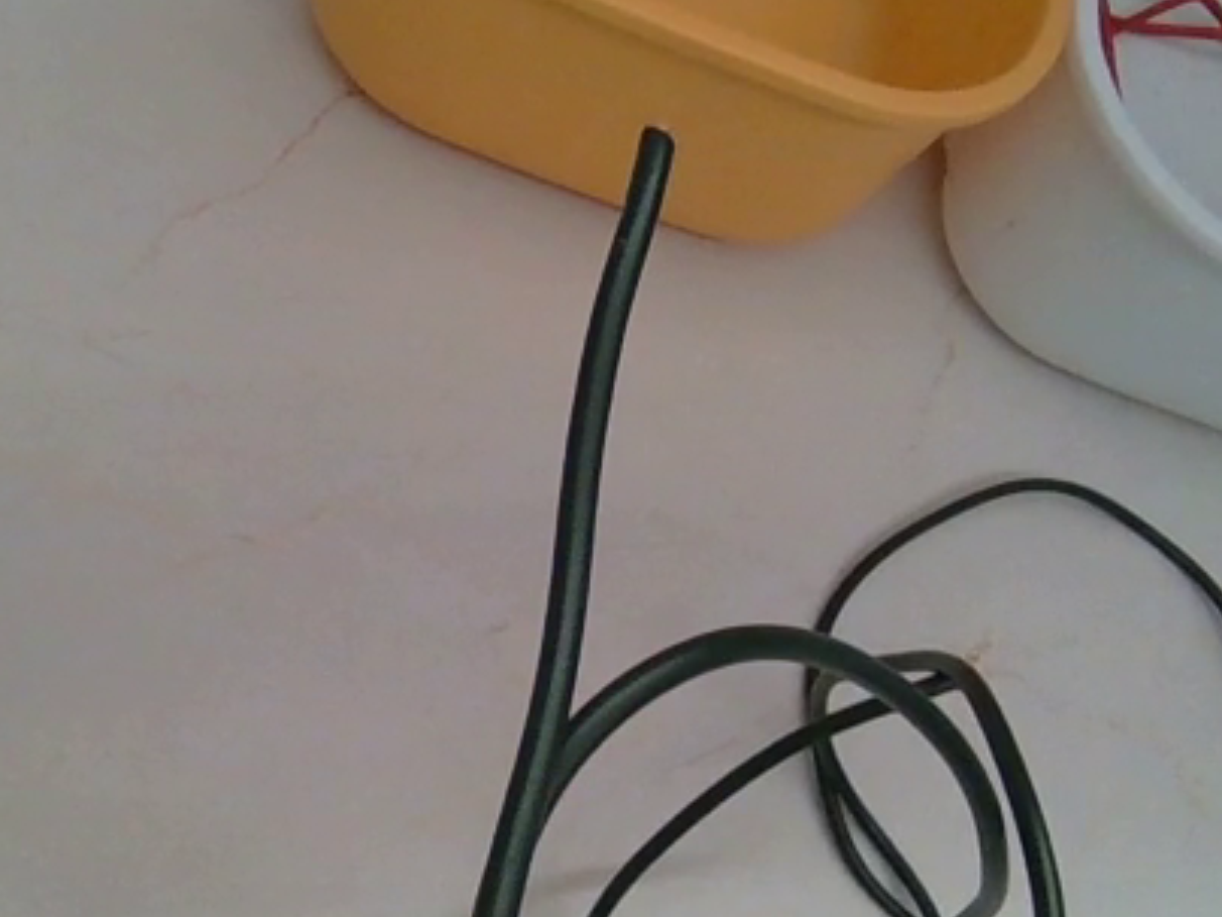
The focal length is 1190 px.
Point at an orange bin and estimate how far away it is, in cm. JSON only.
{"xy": [461, 13], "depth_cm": 22.3}
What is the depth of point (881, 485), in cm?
27.4
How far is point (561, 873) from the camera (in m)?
0.225
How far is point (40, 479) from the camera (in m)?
0.221
